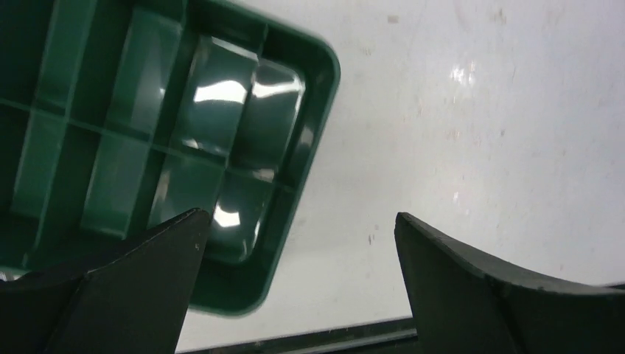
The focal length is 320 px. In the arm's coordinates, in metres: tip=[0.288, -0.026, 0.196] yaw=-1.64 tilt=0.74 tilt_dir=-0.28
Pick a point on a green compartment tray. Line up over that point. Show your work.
Green compartment tray: at (168, 94)
Going straight down, the gripper lands at: (273, 168)
Offset right in the picture: about -0.090 m
Offset up in the picture: about 0.069 m
Picture right, in the arm's axes = (cos(yaw), sin(yaw)) = (cos(-1.64), sin(-1.64)) = (-0.069, -0.998)
Picture up, in the arm's axes = (-sin(yaw), cos(yaw)) = (0.998, -0.069)
Move = offset right * picture right + offset up * picture up = -0.090 * (-0.069, -0.998) + 0.069 * (0.998, -0.069) = (0.075, 0.085) m
Goal = tip + move = (0.288, -0.026) + (0.075, 0.085) = (0.363, 0.059) m
Distance to move = sqrt(0.075^2 + 0.085^2) = 0.113 m
Lined up before the move (within 0.02 m)? 0.113 >= 0.02, so no
